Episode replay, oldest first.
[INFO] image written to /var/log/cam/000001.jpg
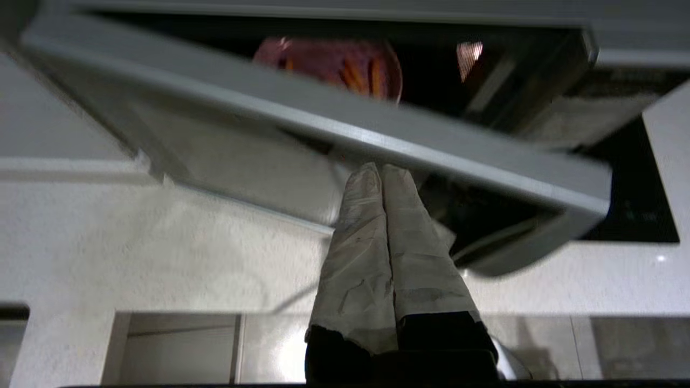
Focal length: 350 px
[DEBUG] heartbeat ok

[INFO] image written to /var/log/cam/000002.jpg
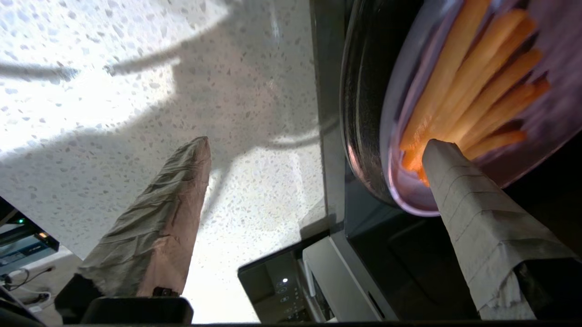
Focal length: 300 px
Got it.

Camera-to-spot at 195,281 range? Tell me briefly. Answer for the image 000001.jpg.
Close to 426 millimetres.
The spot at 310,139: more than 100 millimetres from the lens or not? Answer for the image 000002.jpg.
yes
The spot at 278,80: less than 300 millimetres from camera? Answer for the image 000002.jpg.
yes
